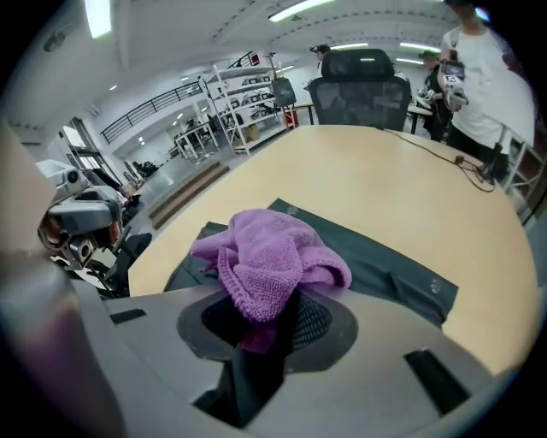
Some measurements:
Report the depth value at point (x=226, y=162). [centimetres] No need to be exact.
287 cm.
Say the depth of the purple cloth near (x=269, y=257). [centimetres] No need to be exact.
9 cm.
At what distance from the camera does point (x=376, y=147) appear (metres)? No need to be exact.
0.31 m.
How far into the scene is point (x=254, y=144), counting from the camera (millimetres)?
2949 mm.
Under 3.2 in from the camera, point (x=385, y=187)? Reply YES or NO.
NO.
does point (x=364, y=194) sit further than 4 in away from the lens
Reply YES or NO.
YES.
